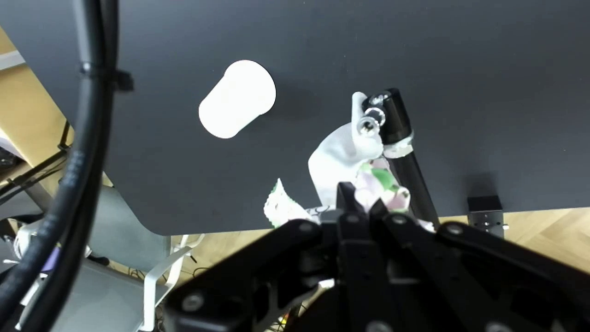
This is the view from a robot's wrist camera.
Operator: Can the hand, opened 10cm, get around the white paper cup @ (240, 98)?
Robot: yes
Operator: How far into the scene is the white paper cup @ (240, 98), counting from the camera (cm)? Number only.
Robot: 47.2
